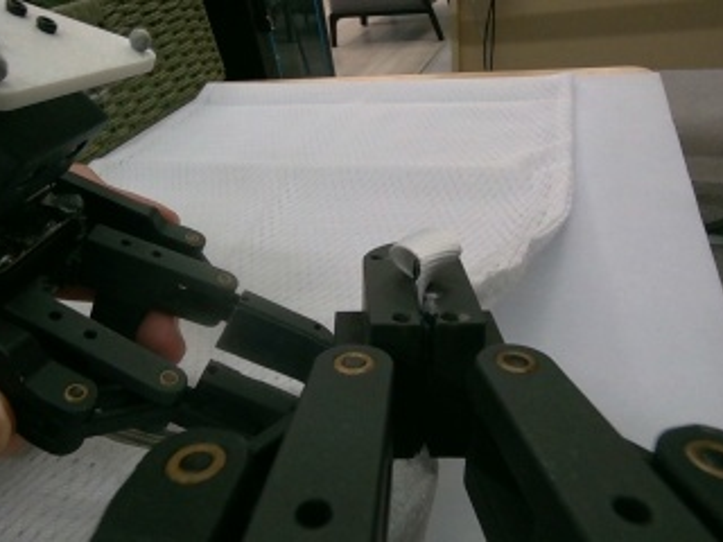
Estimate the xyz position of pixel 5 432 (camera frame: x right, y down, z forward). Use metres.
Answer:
(-0.084, 0.038, 0.119)

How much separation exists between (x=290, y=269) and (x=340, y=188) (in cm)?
8.7

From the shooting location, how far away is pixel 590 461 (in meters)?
0.053

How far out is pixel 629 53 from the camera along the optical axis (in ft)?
4.357

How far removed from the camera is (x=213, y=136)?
46.6 centimetres

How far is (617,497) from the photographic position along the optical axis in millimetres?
49

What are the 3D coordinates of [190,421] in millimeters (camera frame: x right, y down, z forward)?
(-48, 43, 141)

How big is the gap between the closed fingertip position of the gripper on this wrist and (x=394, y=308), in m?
0.027

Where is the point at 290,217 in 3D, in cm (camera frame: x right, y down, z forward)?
(-4.6, -3.5, 32.2)

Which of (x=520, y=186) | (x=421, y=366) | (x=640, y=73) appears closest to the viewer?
(x=421, y=366)

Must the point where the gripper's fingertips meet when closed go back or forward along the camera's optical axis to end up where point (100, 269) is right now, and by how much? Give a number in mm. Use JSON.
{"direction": "forward", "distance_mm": 45}

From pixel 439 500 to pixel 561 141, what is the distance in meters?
0.269

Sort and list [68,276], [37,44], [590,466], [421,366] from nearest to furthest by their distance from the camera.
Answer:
[590,466]
[421,366]
[37,44]
[68,276]

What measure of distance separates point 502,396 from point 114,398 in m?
0.108

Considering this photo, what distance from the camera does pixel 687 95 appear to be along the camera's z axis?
6.546 feet

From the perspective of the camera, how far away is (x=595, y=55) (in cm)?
136.2

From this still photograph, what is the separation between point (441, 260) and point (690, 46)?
5.153 feet

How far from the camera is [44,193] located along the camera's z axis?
0.490ft

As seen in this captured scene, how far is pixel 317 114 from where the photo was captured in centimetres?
47.2

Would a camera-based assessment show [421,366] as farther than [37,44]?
No

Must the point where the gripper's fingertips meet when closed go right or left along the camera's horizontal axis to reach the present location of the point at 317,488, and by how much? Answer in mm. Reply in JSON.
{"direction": "left", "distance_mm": 17}

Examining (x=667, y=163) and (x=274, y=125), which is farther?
(x=274, y=125)

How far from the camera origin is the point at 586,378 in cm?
19.0

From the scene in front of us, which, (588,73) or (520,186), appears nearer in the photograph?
(520,186)

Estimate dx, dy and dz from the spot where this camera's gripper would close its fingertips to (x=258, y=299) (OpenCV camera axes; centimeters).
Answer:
(-4.8, 0.3, 6.0)

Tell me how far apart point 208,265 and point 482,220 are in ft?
0.560
